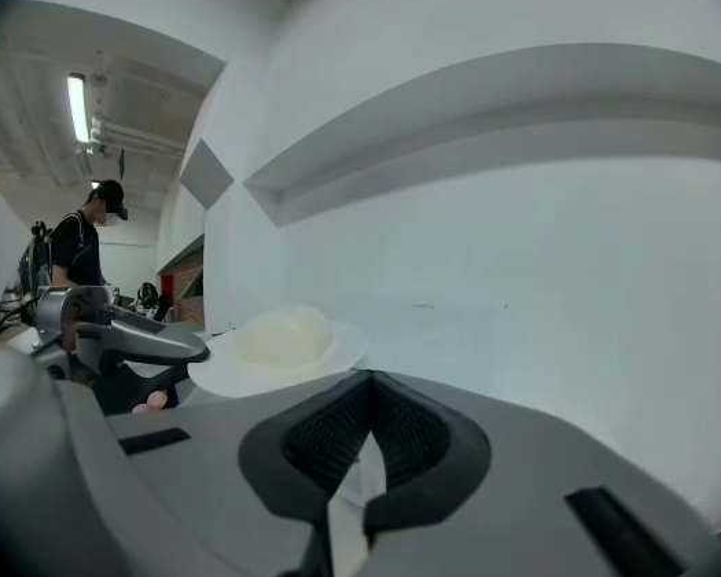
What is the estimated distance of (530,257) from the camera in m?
0.313

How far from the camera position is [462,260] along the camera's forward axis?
393mm

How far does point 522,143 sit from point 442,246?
282 millimetres

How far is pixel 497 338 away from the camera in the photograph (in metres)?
0.359

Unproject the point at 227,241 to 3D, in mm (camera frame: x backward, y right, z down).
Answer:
(-662, -474, -159)

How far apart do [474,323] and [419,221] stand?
25.2 centimetres

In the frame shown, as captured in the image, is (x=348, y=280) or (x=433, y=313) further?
(x=348, y=280)

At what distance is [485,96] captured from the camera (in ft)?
0.911

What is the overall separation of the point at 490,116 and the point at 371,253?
1.437ft

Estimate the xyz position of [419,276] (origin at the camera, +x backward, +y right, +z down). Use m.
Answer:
(-0.452, 0.132, -0.025)

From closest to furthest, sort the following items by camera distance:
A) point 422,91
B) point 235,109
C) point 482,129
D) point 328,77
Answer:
point 422,91 → point 482,129 → point 328,77 → point 235,109

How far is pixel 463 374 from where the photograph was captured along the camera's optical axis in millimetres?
402

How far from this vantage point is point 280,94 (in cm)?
52.6

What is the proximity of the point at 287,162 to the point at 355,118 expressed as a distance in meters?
0.273

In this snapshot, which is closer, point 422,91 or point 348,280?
point 422,91

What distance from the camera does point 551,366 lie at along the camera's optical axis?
297mm

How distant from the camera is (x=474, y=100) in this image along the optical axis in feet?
0.971

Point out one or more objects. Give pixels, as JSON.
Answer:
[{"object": "plate", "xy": [235, 378]}, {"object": "person", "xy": [81, 250]}]
